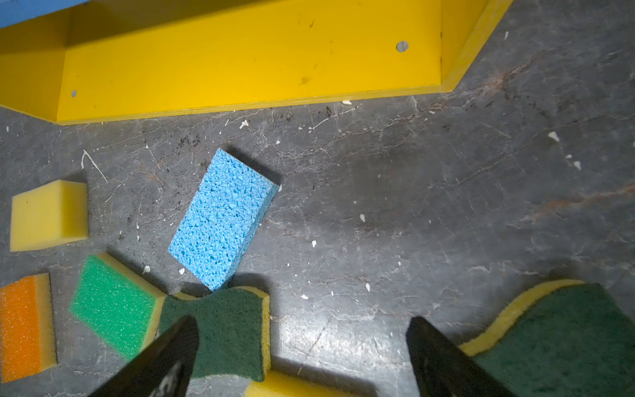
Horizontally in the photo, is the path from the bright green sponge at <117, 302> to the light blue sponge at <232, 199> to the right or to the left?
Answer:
right
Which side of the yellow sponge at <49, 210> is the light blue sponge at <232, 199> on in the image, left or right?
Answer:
right
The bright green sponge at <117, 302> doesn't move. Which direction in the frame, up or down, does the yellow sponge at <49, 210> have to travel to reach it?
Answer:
down
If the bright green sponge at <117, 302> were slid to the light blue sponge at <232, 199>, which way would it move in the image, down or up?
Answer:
up
